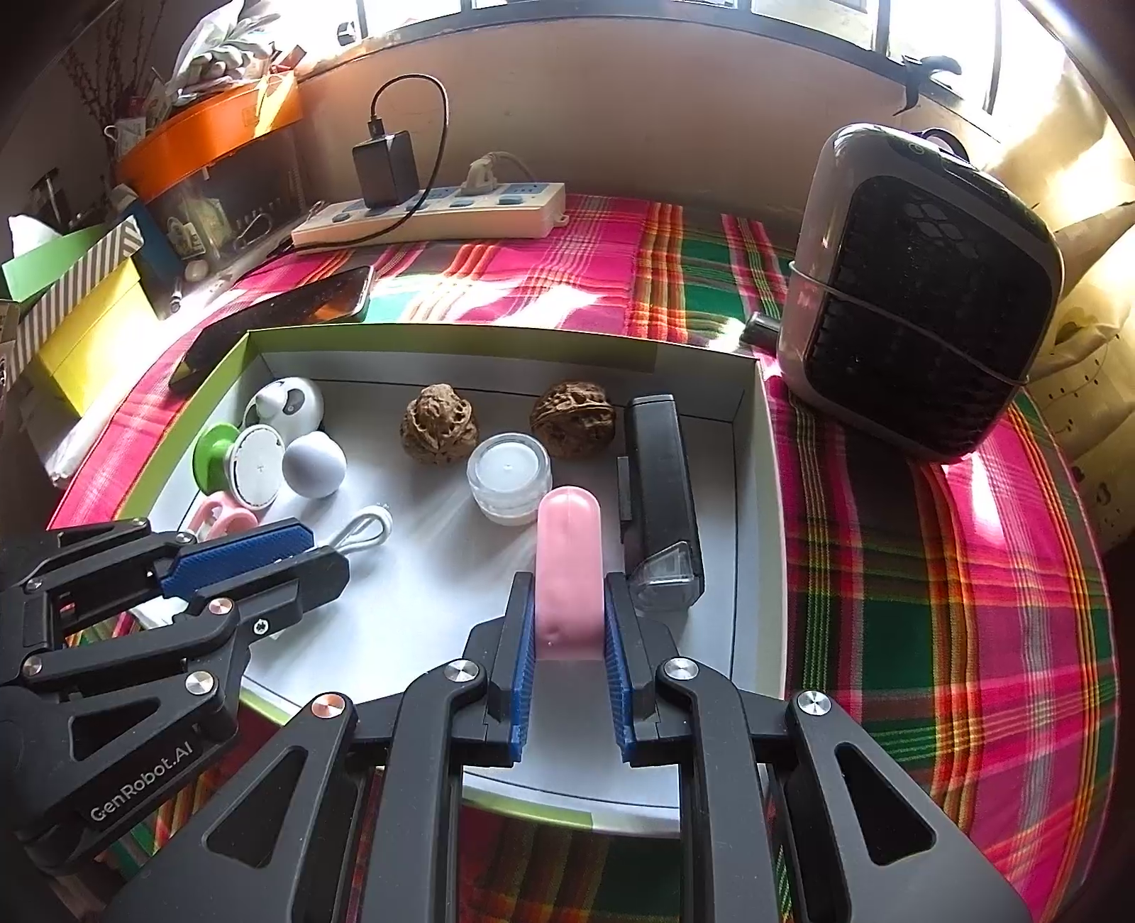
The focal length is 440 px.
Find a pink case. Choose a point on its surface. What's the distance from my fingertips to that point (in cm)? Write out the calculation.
Where the fingertips would meet: at (567, 596), depth ~ 12.9 cm
Pink case: at (569, 539), depth ~ 11.5 cm
Forward = object depth - fingertip depth = 11.5 - 12.9 = -1.4 cm
Right of the fingertips ~ 0.0 cm
Down from the fingertips ~ -2.0 cm
Straight-line distance = sqrt(forward**2 + right**2 + down**2) = sqrt((-1.4)**2 + 0.0**2 + (-2.0)**2) = 2.4 cm
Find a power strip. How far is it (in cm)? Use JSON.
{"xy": [518, 209], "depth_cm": 27.1}
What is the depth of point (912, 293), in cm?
10.7
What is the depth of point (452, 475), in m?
0.158
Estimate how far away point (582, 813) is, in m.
0.070
